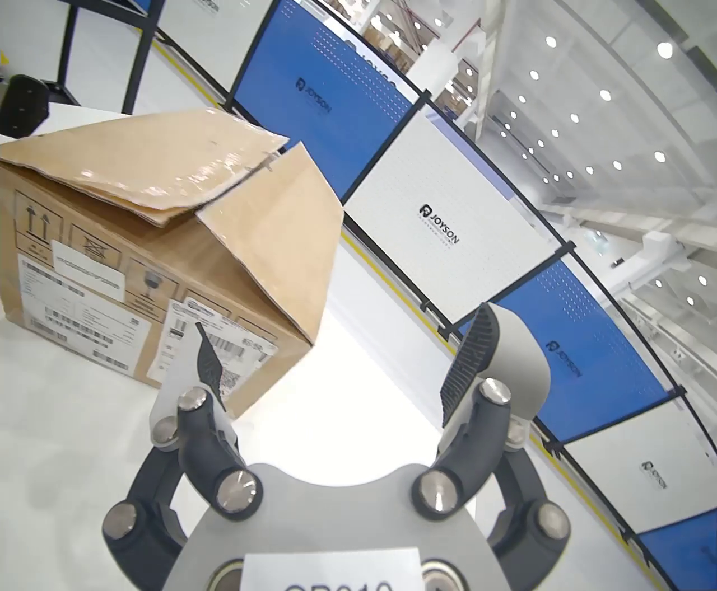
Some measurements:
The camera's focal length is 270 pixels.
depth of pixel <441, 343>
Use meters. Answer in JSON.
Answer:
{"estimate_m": 2.19}
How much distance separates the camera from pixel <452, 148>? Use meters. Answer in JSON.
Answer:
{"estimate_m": 1.97}
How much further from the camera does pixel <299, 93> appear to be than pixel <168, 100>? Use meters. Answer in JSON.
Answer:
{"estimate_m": 0.43}
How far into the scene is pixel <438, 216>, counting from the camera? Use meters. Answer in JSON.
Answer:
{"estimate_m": 2.18}
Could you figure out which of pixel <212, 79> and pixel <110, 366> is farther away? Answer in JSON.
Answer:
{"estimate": "pixel <212, 79>"}
